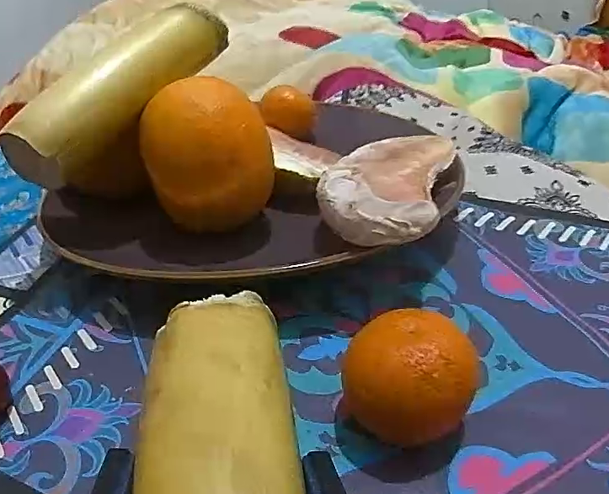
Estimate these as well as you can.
[request] Give me the direct distance from pixel x=577, y=284 to pixel x=61, y=296.
A. 44cm
B. 21cm
[reply] B.
[request] For the log: distance between pixel x=291, y=108 and pixel x=504, y=421?
A. 20cm
B. 38cm
C. 11cm
[reply] A.
[request] Range to pixel x=577, y=284?
A. 10cm
B. 37cm
C. 72cm
D. 19cm
[reply] D.
[request] What's the distance between pixel x=140, y=79 and pixel x=8, y=311?
A. 5cm
B. 3cm
C. 22cm
D. 11cm
[reply] D.
[request] Give the depth of pixel x=140, y=79 relative to the camera.
A. 9cm
B. 4cm
C. 19cm
D. 42cm
[reply] C.
[request] Along the optical axis, what's the offset from pixel x=504, y=421 to pixel x=8, y=311?
A. 5cm
B. 1cm
C. 3cm
D. 9cm
[reply] A.
[request] Could you estimate how far pixel x=387, y=44 is from the camera?
A. 30cm
B. 57cm
[reply] B.
[request] What's the camera's distance to pixel x=61, y=296?
A. 19cm
B. 35cm
[reply] A.
